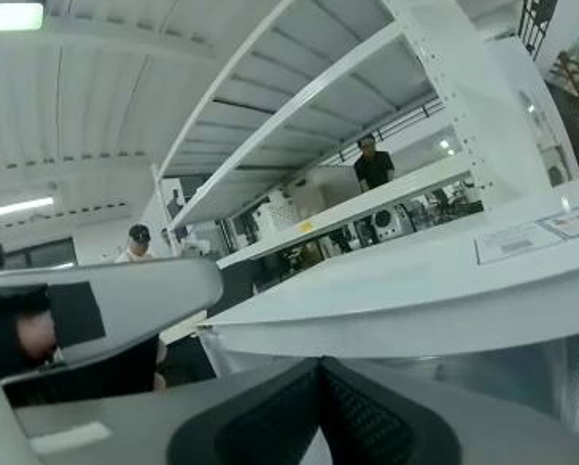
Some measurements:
I want to know how far the spot at pixel column 485, row 231 is from the camera.

About 0.156 m.

I want to know how far the spot at pixel column 282, row 212 is from the camera.

About 1.349 m.

I want to know how far the spot at pixel column 353, row 110 is from the camera.

About 0.993 m.

I want to know how far the spot at pixel column 261, row 349 is from the camera.

About 0.184 m.

I want to know how far the spot at pixel column 190, row 261 is from the camera.

About 0.106 m.

I want to know how far the spot at pixel column 438, row 180 is from the camera.

About 0.535 m.

How far from the camera would you say the spot at pixel column 396, row 191 is?

Looks like 0.621 m.

